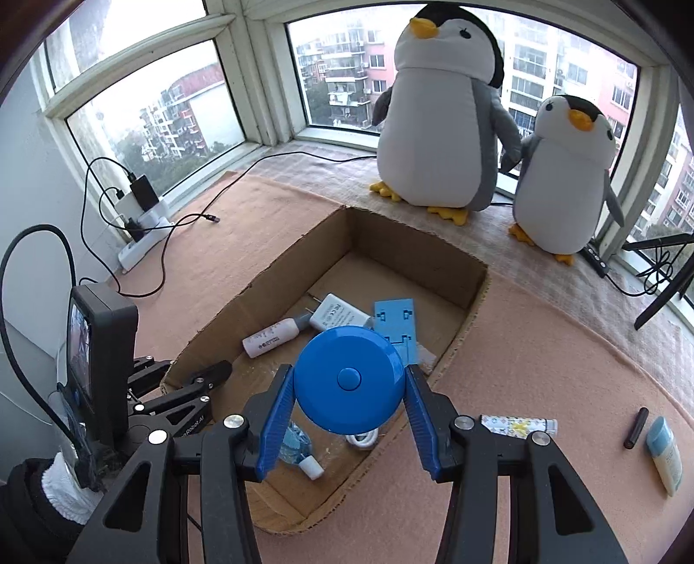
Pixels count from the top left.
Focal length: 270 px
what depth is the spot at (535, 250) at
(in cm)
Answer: 29.5 cm
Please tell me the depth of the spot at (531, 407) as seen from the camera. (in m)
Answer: 0.192 m
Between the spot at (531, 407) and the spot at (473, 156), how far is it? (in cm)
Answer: 28.5 cm
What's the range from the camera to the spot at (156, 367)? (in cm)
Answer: 18.9 cm
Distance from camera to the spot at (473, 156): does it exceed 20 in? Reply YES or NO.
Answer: NO
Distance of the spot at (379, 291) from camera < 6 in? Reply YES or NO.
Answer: NO
